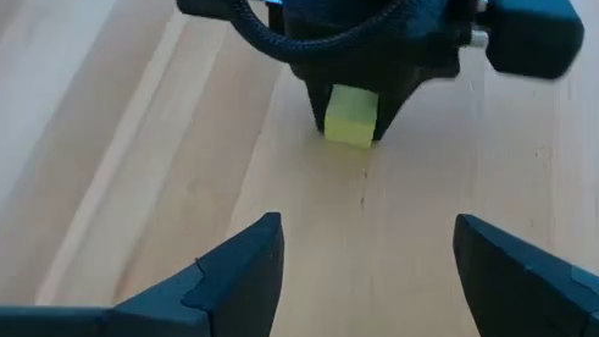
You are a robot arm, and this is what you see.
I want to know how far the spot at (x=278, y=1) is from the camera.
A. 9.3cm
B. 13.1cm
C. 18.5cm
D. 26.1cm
C
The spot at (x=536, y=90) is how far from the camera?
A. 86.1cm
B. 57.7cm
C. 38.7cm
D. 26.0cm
D
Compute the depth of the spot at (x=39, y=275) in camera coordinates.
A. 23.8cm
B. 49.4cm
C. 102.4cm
A
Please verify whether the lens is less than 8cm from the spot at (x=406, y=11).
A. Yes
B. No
B
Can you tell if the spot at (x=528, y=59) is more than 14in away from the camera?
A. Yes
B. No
B
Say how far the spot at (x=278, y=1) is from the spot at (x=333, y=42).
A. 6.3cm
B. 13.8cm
A
